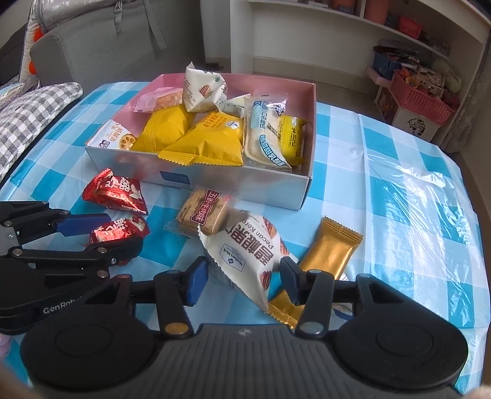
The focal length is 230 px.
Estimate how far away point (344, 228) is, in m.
0.195
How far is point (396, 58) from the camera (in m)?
0.681
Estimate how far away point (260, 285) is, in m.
0.126
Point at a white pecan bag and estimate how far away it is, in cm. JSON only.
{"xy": [249, 255], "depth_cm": 13.2}
